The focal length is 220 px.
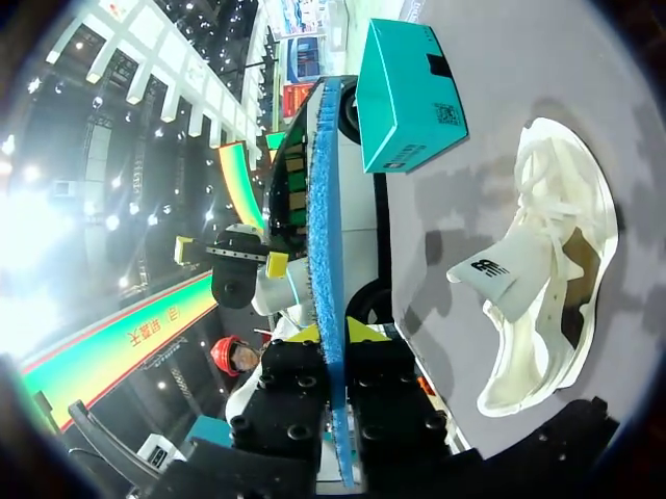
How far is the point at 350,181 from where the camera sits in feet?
8.463

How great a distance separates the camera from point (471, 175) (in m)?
0.324

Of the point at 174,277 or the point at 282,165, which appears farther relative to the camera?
the point at 174,277

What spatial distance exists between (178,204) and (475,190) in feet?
19.893

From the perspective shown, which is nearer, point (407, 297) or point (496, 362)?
point (496, 362)

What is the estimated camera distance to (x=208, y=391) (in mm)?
4408

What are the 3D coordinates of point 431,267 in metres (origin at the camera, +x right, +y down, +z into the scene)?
(0.246, 0.075, 0.543)

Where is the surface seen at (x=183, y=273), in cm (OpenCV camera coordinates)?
(-409.2, 92.2, 478.0)

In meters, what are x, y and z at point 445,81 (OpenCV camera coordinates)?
(0.200, -0.292, 0.294)

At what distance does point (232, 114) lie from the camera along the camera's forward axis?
5663 mm

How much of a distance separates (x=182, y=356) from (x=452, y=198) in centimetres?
629.2

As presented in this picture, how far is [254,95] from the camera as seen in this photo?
5.662 metres

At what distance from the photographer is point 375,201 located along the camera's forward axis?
2.617 metres

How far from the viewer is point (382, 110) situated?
2.131 feet

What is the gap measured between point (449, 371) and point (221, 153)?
22.874 feet

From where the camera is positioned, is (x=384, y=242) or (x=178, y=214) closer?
(x=384, y=242)

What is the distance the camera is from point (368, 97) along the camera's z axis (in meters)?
0.638

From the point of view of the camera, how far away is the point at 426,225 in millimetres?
560

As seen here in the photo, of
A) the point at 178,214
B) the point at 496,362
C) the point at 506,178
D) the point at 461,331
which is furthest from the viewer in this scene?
the point at 178,214

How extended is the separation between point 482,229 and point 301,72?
7021 mm

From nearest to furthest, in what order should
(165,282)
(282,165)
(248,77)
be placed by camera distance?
1. (282,165)
2. (165,282)
3. (248,77)

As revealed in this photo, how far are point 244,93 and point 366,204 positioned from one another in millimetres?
6223

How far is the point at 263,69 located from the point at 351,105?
562.5 centimetres
